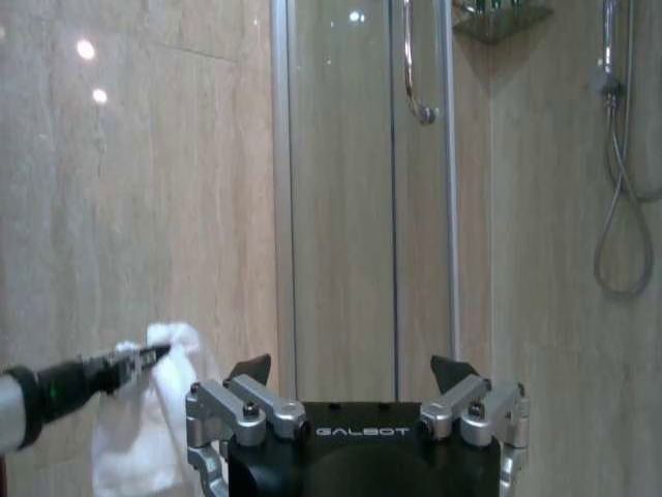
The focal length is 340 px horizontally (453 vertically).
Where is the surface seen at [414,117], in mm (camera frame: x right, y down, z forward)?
(106, -140, 472)

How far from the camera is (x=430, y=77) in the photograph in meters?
0.464

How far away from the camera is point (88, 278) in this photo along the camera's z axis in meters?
0.617

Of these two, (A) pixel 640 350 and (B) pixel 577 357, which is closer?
(A) pixel 640 350

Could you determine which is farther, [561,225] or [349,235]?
[561,225]

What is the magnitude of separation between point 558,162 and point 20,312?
4.427ft

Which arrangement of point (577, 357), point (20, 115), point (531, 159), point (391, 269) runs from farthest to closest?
point (531, 159) > point (577, 357) > point (20, 115) > point (391, 269)

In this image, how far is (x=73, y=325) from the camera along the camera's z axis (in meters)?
0.607

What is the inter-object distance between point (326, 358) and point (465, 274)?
2.219 ft

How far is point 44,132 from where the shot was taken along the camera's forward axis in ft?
1.919

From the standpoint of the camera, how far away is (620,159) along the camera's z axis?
3.026 ft

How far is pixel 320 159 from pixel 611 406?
938 millimetres

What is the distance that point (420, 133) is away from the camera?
1.545ft

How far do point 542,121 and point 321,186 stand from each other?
836 millimetres

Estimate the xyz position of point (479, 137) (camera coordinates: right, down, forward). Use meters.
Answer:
(0.506, -0.307, 1.212)

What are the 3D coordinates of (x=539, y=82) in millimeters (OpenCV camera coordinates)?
(654, -413, 1101)

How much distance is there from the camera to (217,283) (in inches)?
28.90

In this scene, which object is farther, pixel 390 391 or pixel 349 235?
pixel 349 235

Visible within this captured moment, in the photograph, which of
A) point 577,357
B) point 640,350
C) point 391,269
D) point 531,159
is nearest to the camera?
point 391,269

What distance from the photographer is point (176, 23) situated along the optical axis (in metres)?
0.693

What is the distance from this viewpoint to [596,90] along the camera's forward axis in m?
0.905

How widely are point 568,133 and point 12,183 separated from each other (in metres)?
1.344

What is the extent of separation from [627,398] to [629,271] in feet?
0.826
